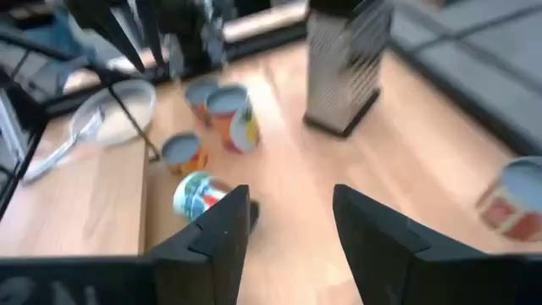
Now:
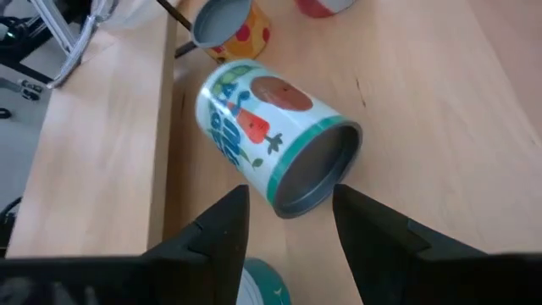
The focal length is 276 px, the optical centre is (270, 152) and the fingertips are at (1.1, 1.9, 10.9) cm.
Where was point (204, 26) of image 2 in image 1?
[167, 151]
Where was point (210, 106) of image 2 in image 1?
[185, 192]
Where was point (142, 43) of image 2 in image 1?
[121, 154]
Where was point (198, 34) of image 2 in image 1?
[163, 154]
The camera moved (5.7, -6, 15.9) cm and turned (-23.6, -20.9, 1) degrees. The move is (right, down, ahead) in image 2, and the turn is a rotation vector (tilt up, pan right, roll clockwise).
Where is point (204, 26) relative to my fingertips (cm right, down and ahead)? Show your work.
Same point in image 1: (167, 151)
Lens distortion: small
Corrected for the turn = (167, 151) rotated by (23.6, 20.9, -1) degrees = (268, 34)
Disparity in x = 268 - 204 = 64 px
Pixels from centre = 268 - 270 = -2 px
Depth = (focal length · move right - pixels from centre · move ahead) / disparity = (276 · 5.7 - (-2) · 15.9) / 64 = (1573.2 - (-31.8)) / 64 = 1605 / 64 = 25.1 cm
Right of the camera = (x - centre x) · depth / focal length = (204 - 270) · 25.1 / 276 = -6.0 cm
Down from the camera = (y - centre y) · depth / focal length = (26 - 152) · 25.1 / 276 = -11.5 cm
From the fingertips = (right, down, depth) - fingertips = (-6.0, -11.5, 25.1) - (1.1, 1.9, 10.9) = (-7.1, -13.4, 14.2) cm
Between the fingers? no
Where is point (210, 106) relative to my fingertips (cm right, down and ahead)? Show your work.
Same point in image 1: (185, 192)
Lens distortion: small
Corrected for the turn = (185, 192) rotated by (23.6, 20.9, -1) degrees = (289, 76)
Disparity in x = 289 - 210 = 79 px
Pixels from centre = 289 - 270 = 19 px
Depth = (focal length · move right - pixels from centre · move ahead) / disparity = (276 · 5.7 - 19 · 15.9) / 79 = (1573.2 - 302.1) / 79 = 1271.1 / 79 = 16.1 cm
Right of the camera = (x - centre x) · depth / focal length = (210 - 270) · 16.1 / 276 = -3.5 cm
Down from the camera = (y - centre y) · depth / focal length = (106 - 152) · 16.1 / 276 = -2.7 cm
From the fingertips = (right, down, depth) - fingertips = (-3.5, -2.7, 16.1) - (1.1, 1.9, 10.9) = (-4.6, -4.6, 5.2) cm
Between the fingers? no
